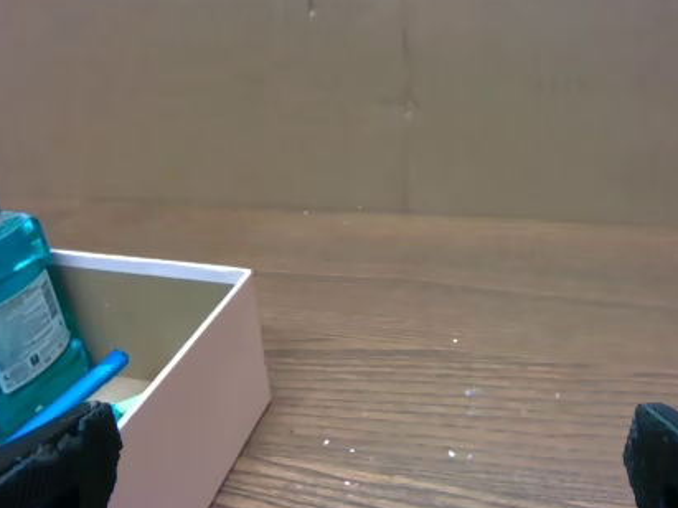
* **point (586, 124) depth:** 0.53 meters
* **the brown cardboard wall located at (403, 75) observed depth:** 0.56 meters
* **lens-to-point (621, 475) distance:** 0.30 meters
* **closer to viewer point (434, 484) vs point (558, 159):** point (434, 484)
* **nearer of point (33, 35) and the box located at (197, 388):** the box located at (197, 388)
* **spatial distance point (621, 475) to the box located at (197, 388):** 0.24 meters
